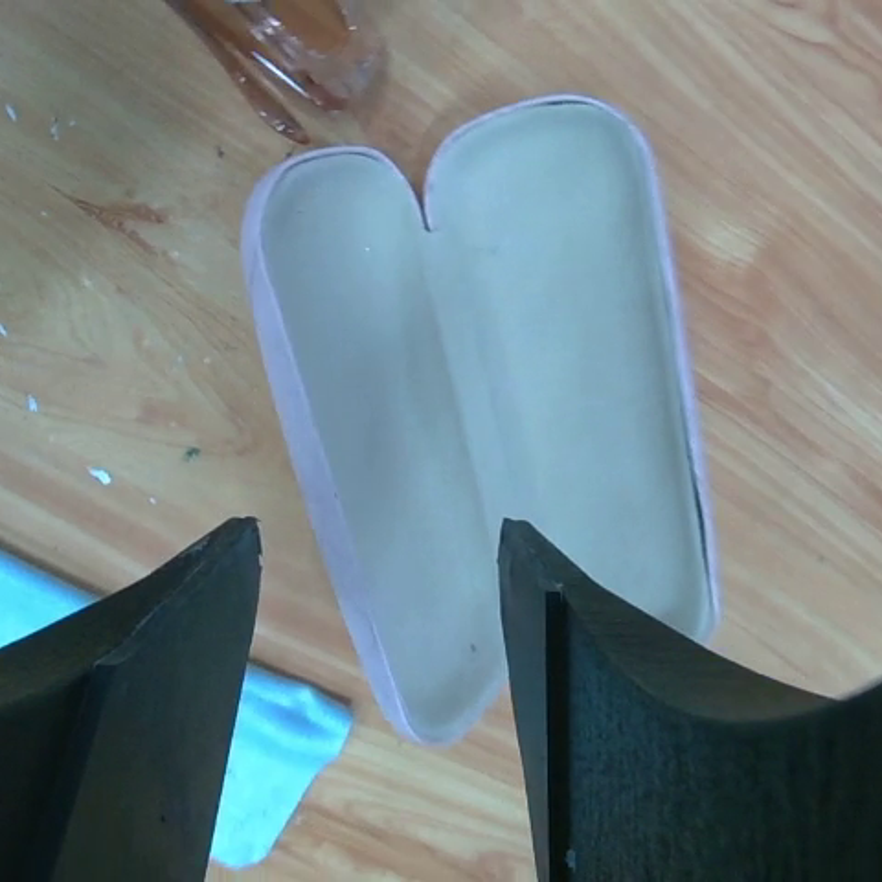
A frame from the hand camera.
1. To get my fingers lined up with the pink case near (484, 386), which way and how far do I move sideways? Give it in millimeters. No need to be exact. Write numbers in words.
right twenty-eight millimetres
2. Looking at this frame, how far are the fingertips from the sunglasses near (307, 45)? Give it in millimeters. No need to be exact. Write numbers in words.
one hundred thirty-eight millimetres
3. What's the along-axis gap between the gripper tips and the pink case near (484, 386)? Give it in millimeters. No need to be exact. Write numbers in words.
eighty-two millimetres
